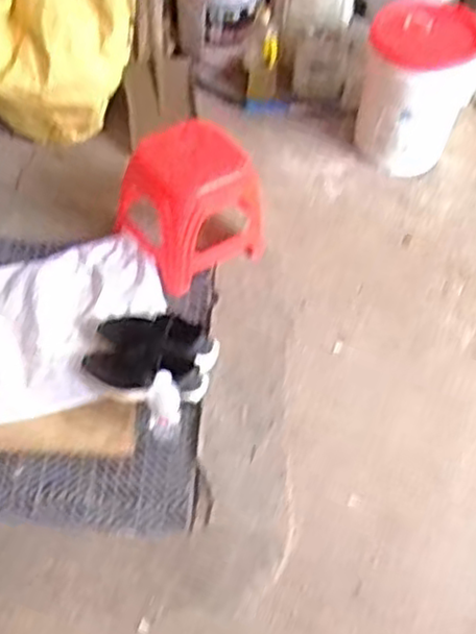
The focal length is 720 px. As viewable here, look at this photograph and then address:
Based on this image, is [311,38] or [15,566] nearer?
[15,566]

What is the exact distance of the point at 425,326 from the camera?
1.93 m

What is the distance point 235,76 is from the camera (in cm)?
239.3

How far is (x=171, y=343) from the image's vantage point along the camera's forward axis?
5.512 feet

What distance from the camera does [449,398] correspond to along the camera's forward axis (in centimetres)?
181.3

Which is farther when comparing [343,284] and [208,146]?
[343,284]

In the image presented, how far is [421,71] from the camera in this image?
2122 millimetres

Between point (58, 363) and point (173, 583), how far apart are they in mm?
607

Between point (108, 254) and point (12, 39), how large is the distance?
63.3 cm

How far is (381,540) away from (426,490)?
0.17 m

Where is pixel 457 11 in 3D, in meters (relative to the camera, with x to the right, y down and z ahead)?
(0.569, -0.791, 2.037)

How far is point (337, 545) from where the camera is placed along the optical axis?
1.57 meters

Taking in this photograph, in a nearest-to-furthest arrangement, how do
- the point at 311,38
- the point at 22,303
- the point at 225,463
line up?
1. the point at 225,463
2. the point at 22,303
3. the point at 311,38

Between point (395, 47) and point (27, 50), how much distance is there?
3.251 feet

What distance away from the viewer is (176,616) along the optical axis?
1.45m

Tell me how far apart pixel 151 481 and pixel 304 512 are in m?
0.35

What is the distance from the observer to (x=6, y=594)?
4.738 feet

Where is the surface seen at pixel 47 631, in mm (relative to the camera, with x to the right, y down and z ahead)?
(-391, 648, 1405)

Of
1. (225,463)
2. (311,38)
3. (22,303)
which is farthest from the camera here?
(311,38)

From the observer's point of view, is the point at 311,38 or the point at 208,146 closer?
the point at 208,146

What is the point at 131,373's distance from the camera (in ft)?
5.41

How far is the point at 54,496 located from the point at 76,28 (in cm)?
123.7

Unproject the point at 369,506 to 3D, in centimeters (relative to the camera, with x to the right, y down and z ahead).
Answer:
(29.6, 43.0, 162.6)
